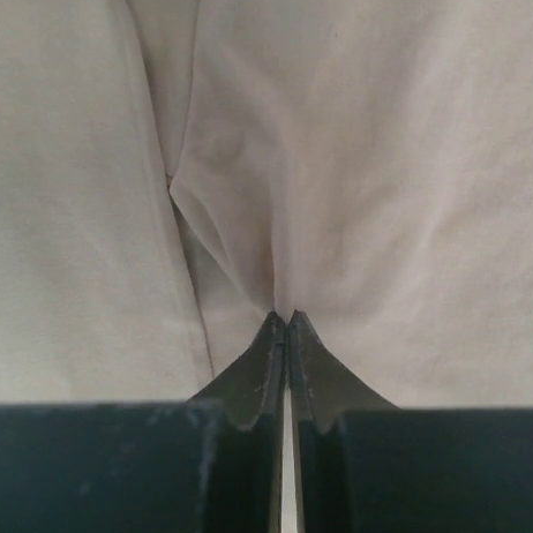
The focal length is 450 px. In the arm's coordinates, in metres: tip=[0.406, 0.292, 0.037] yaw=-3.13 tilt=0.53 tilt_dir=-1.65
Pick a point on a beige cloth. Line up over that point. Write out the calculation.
Beige cloth: at (408, 163)
Where the gripper would land: (285, 310)
Gap right in the picture ≈ 0.042 m
Gap up in the picture ≈ 0.049 m
Picture right, in the arm's axes = (cos(yaw), sin(yaw)) = (cos(-3.13), sin(-3.13)) = (-1.000, -0.012)
Picture up, in the arm's axes = (-sin(yaw), cos(yaw)) = (0.012, -1.000)
Move = gap right · picture right + gap up · picture up = 0.042 · (-1.000, -0.012) + 0.049 · (0.012, -1.000) = (-0.041, -0.050) m
New position = tip + move = (0.406, 0.292) + (-0.041, -0.050) = (0.365, 0.242) m
Distance to move = √((-0.041)² + (-0.050)²) = 0.065 m
Lined up before the move (within 0.02 m)? 0.065 ≥ 0.02, so no
